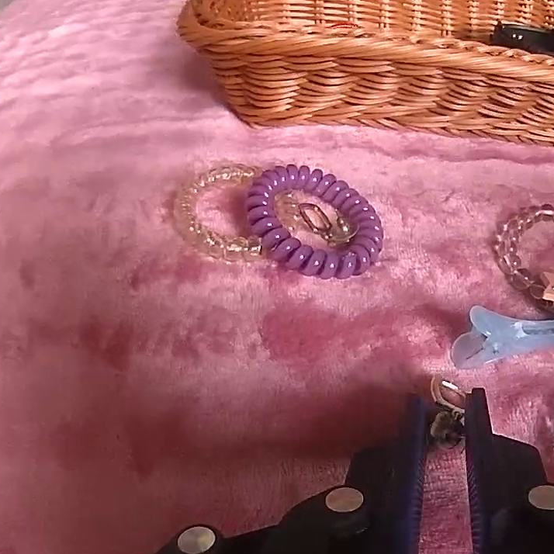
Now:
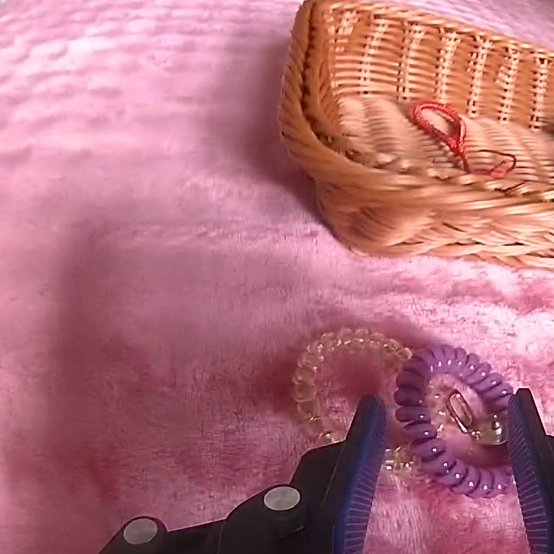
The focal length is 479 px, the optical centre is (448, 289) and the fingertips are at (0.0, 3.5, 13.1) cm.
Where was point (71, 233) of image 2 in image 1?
[39, 142]
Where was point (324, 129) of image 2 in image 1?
[206, 18]
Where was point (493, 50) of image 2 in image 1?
out of view
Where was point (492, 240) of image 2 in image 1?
[366, 99]
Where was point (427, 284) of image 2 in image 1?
[310, 142]
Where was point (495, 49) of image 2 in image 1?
out of view
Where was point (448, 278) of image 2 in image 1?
[330, 137]
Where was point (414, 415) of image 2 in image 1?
[259, 213]
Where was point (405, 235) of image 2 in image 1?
[286, 99]
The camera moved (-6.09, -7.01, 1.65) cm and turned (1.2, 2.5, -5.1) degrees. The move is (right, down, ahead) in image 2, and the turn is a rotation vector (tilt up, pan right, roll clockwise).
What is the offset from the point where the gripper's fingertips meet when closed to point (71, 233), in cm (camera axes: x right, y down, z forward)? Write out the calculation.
In image 1: (39, 142)
Lens distortion: too large to triangulate
Estimated depth ≈ 14.7 cm
Right of the camera ≈ -15.1 cm
Down from the camera ≈ -2.2 cm
Offset = (right, down, depth) - fingertips = (-15.1, -2.2, 14.7) - (0.0, 3.5, 13.1) = (-15.1, -5.7, 1.6) cm
Would the fingertips close on that exact spot? no
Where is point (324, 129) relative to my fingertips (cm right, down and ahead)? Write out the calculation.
In image 1: (206, 18)
Lens distortion: too large to triangulate
Estimated depth ≈ 14.2 cm
Right of the camera ≈ -3.9 cm
Down from the camera ≈ -5.1 cm
Offset = (right, down, depth) - fingertips = (-3.9, -5.1, 14.2) - (0.0, 3.5, 13.1) = (-3.9, -8.6, 1.1) cm
Would the fingertips close on that exact spot? no
